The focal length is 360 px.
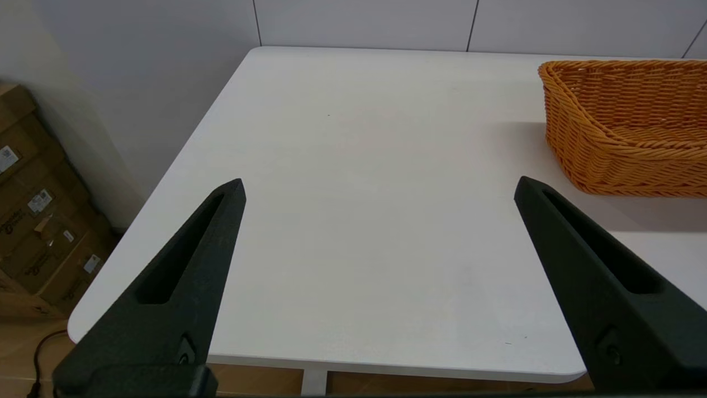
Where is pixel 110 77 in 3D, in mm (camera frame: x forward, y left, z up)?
(776, 518, 259)

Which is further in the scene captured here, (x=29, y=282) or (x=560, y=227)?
(x=29, y=282)

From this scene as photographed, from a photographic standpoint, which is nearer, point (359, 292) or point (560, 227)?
point (560, 227)

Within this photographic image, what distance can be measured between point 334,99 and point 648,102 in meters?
0.433

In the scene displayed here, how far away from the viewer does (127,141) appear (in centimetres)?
89.6

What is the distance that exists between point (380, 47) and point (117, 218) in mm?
970

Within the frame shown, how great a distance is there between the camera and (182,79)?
0.764 m

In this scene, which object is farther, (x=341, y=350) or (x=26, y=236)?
(x=26, y=236)

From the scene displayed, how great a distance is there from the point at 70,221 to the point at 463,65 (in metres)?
1.082

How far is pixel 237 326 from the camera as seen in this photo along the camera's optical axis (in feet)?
0.943

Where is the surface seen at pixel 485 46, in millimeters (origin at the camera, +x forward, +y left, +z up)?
(685, -252, 291)

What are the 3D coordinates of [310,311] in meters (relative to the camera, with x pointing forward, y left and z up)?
(0.298, 0.036, -0.093)

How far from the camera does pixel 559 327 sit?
0.949 feet

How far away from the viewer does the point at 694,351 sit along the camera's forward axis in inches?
2.42

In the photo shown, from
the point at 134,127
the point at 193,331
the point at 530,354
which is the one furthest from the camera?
the point at 134,127

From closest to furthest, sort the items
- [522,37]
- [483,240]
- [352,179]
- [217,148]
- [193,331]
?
[193,331]
[483,240]
[352,179]
[217,148]
[522,37]

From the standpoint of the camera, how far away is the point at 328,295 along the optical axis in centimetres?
30.9

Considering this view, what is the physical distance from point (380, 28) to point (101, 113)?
67.0cm

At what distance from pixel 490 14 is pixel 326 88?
1.107 ft

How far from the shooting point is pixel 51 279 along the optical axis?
943mm

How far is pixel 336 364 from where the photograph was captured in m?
0.269

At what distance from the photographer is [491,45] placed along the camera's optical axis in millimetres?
683

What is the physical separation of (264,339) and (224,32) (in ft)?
2.021
